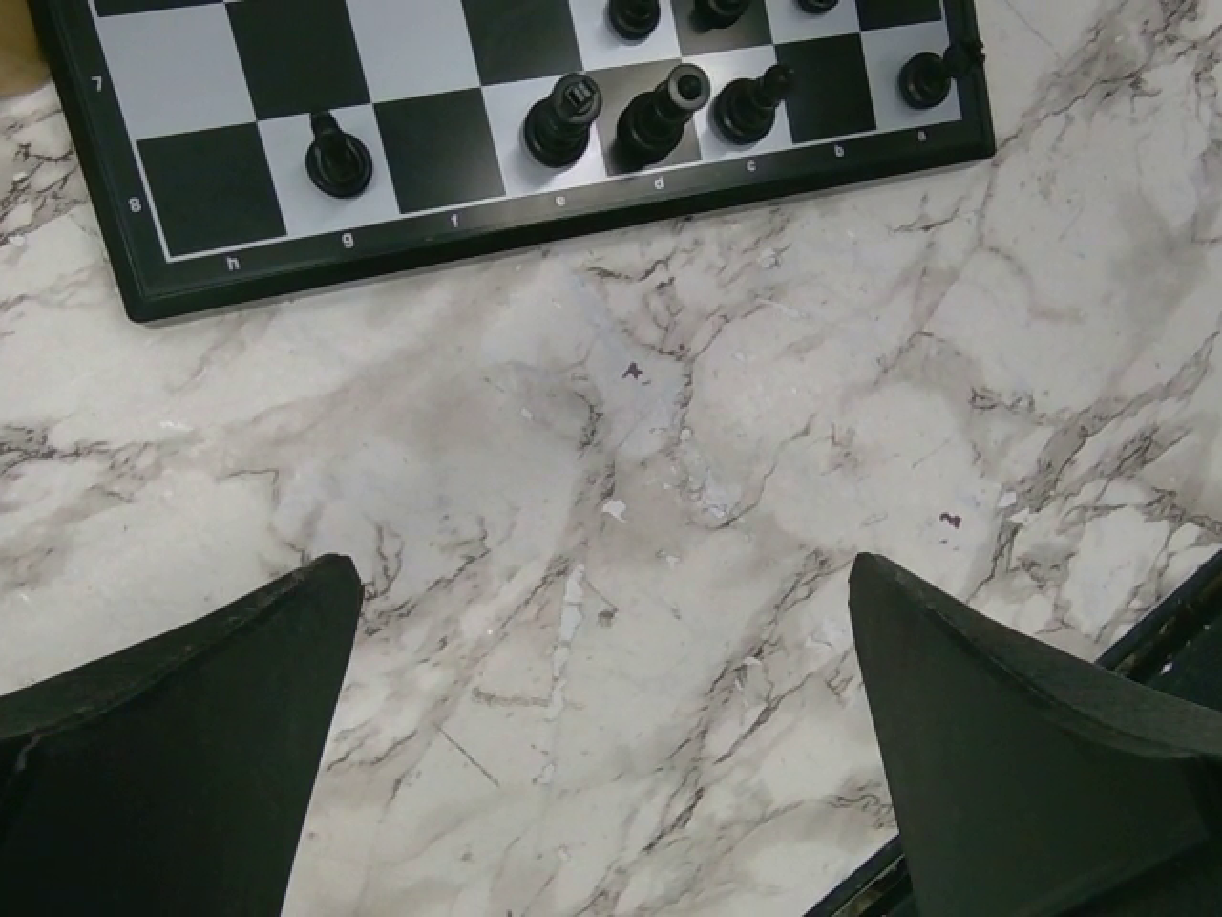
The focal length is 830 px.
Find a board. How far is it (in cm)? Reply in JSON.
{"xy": [197, 81], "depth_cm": 22.3}
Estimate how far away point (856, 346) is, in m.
0.299
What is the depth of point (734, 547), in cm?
29.5
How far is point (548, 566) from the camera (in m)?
0.278
